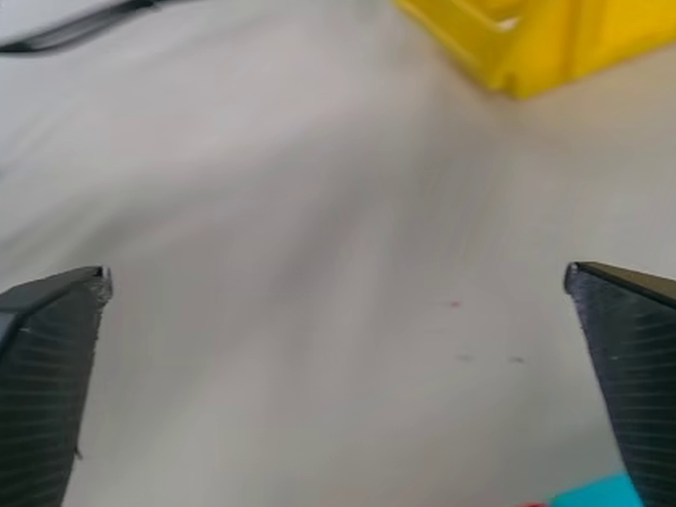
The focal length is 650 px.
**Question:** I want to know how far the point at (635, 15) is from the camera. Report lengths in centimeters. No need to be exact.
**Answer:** 34 cm.

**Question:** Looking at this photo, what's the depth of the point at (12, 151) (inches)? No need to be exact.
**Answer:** 16 in.

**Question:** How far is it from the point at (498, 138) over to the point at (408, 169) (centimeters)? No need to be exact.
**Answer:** 5 cm.

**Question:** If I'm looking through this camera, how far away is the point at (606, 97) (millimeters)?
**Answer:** 350 mm.

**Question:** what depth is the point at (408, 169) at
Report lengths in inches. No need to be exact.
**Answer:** 13 in.

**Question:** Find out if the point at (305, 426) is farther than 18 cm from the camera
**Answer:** Yes.

